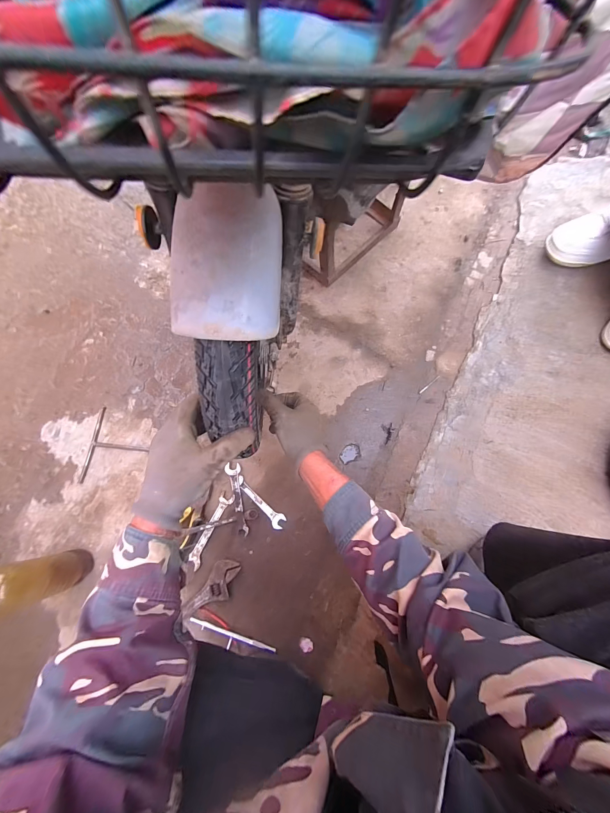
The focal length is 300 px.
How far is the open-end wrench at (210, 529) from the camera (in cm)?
65.8
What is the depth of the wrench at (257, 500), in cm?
66.6
